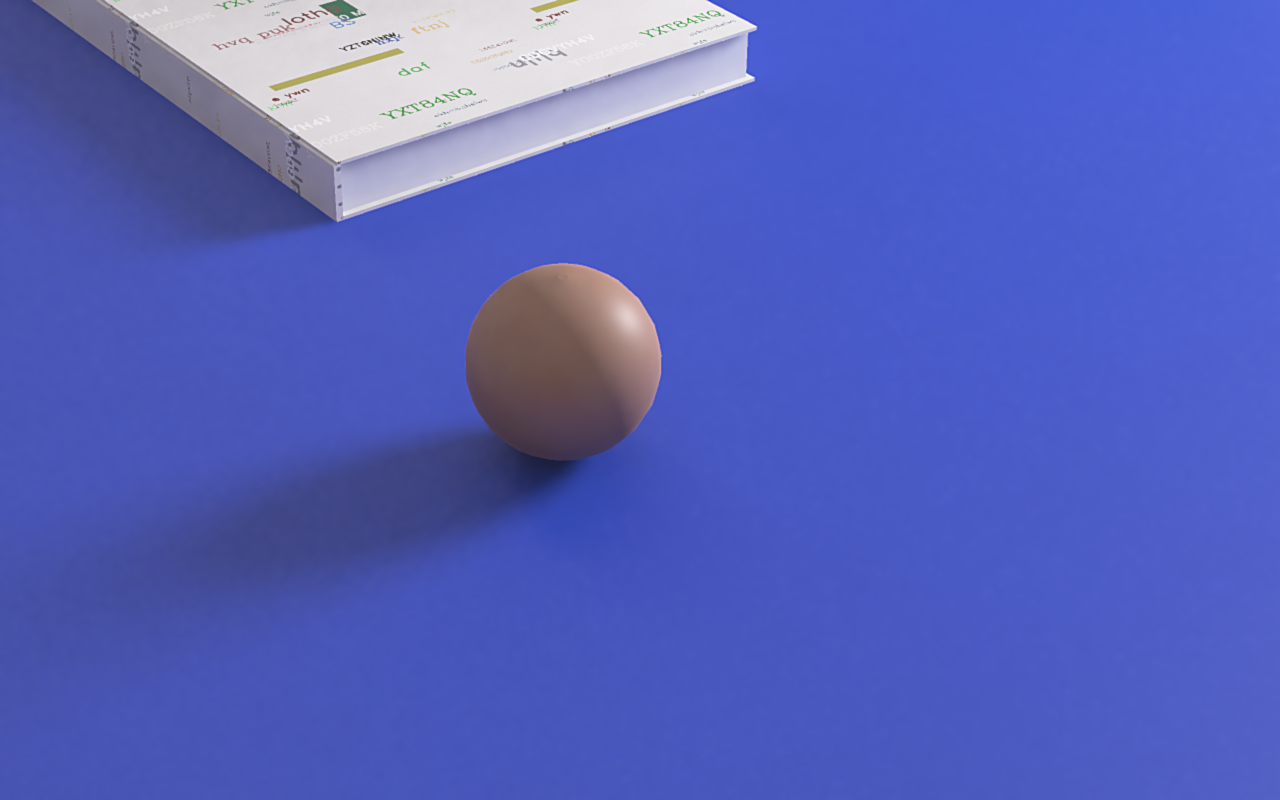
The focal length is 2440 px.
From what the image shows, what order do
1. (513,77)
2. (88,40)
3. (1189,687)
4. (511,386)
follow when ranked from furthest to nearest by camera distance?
(88,40)
(513,77)
(511,386)
(1189,687)

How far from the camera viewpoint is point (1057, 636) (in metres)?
0.489

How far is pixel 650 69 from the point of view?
26.61 inches

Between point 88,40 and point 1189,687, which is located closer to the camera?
point 1189,687

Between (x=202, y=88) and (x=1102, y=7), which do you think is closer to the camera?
(x=202, y=88)

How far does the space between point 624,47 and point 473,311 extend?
12.2cm

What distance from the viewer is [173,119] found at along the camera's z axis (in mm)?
675

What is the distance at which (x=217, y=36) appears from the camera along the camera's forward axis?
680 millimetres

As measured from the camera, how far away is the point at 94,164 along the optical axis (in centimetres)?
65.2

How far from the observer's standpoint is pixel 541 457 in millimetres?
528

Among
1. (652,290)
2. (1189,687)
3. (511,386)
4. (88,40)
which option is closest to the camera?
(1189,687)

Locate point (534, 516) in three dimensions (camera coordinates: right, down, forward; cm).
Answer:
(-2.2, 2.5, 52.1)

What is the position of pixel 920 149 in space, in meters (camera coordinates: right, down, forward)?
(0.077, -0.068, 0.667)

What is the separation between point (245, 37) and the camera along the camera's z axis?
2.231 feet

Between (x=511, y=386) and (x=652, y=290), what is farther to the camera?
(x=652, y=290)

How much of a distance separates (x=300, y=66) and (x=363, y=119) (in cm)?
3.7

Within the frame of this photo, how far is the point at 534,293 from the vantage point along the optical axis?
51.7 cm

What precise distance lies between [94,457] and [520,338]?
0.331 feet

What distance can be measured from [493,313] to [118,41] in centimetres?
23.0

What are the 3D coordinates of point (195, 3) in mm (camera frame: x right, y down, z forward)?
(-127, -113, 699)

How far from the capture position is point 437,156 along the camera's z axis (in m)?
0.641

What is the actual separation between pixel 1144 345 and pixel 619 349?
0.467ft

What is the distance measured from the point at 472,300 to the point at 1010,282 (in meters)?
0.133
